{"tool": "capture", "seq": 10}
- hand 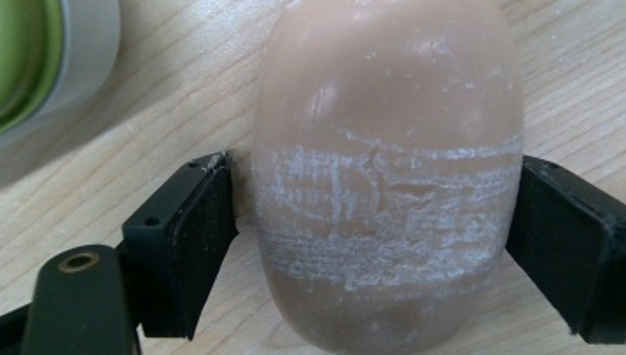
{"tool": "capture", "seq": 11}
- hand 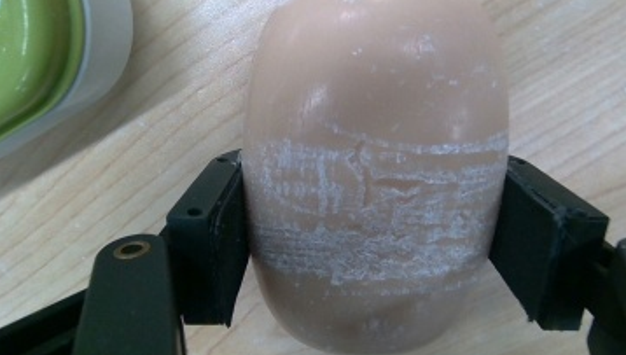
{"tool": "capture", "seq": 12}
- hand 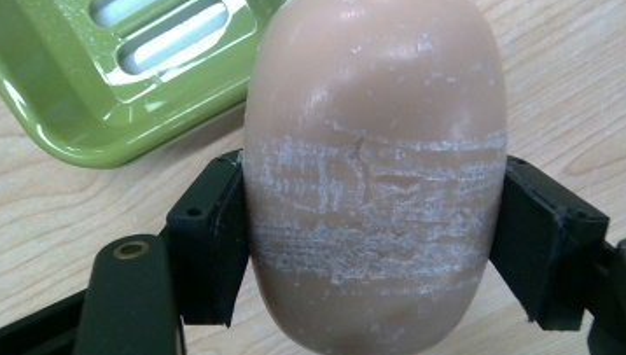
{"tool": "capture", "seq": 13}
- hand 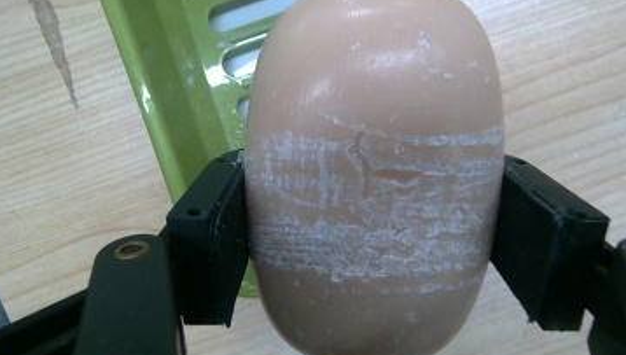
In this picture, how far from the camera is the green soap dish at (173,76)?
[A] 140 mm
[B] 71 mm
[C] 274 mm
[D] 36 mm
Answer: A
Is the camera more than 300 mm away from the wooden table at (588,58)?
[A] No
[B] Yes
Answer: A
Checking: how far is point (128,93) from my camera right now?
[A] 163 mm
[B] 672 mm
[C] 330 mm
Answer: A
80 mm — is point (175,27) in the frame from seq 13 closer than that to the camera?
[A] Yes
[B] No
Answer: B
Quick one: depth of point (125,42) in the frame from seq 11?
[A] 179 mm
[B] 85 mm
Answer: B
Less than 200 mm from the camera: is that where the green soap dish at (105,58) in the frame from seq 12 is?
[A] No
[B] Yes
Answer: B
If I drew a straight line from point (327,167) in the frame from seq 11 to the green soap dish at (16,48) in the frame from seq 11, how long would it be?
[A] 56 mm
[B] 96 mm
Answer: A
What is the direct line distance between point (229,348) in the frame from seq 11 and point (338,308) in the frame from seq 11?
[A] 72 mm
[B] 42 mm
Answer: A
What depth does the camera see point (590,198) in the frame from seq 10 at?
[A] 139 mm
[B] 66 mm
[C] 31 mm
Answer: B
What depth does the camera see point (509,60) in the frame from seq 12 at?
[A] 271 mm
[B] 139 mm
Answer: B
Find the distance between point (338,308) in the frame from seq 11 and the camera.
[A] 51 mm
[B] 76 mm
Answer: B
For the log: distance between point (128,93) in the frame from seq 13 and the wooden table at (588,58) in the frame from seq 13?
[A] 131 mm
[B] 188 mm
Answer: B
